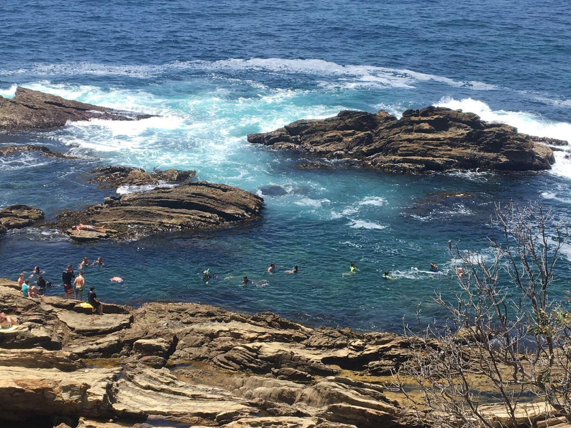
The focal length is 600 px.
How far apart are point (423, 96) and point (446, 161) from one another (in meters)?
19.1

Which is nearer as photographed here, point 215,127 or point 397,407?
point 397,407

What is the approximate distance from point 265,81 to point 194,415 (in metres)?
60.3

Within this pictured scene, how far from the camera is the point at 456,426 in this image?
52.9 ft

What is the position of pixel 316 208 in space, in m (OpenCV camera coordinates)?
(2.32, -0.42, 45.09)

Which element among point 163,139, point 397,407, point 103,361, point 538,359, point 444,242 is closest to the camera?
point 538,359

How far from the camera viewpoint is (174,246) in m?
39.2

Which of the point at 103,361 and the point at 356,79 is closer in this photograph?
the point at 103,361

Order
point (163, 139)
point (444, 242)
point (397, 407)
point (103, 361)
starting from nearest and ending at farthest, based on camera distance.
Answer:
point (397, 407)
point (103, 361)
point (444, 242)
point (163, 139)

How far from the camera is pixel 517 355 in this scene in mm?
13966

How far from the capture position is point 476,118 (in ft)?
174

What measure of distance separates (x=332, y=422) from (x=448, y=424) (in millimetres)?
5041

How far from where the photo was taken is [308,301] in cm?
3344

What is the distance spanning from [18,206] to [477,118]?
1504 inches

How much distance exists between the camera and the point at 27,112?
5995 cm

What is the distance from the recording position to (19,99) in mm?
61043

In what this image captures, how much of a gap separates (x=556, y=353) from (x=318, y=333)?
42.8ft

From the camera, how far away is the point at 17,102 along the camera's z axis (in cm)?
6076

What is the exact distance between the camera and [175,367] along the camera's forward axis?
81.2 feet

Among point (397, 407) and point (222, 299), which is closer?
point (397, 407)

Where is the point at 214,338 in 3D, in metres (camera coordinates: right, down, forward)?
(-3.15, 5.51, 26.52)

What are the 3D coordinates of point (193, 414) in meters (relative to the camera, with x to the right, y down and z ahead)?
(-2.94, 6.42, 19.16)

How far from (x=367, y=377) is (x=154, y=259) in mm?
17365
